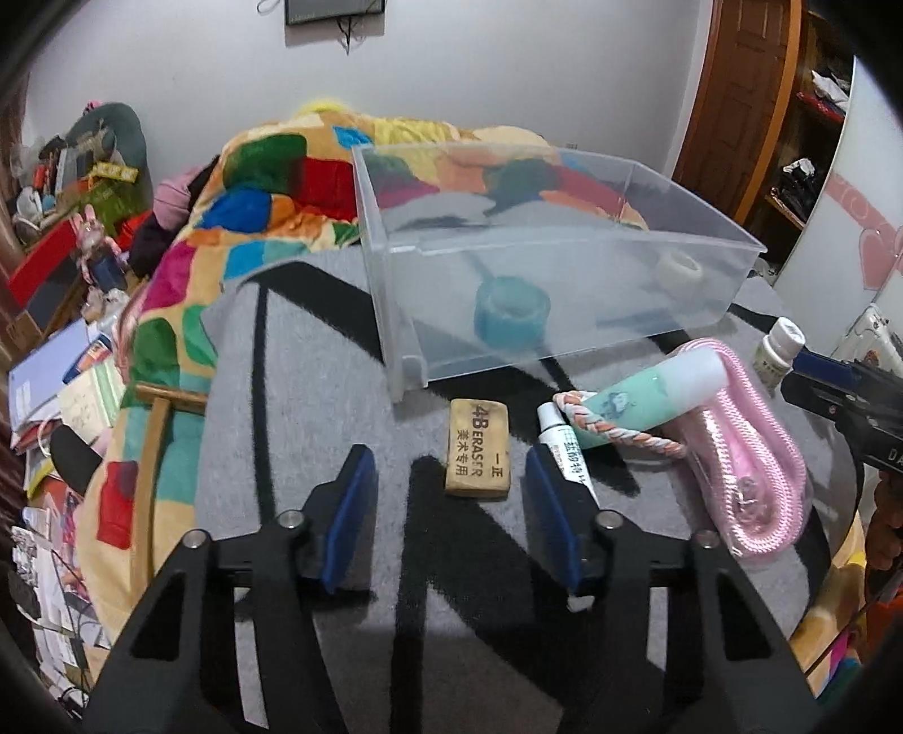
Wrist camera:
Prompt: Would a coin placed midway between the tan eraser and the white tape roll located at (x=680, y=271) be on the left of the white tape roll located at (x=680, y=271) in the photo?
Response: yes

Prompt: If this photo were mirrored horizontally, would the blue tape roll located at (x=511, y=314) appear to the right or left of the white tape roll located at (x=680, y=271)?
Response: right

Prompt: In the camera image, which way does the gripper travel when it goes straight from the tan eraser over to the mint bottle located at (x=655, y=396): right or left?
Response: right

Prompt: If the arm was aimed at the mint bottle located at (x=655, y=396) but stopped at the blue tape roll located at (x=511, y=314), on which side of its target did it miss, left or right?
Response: left

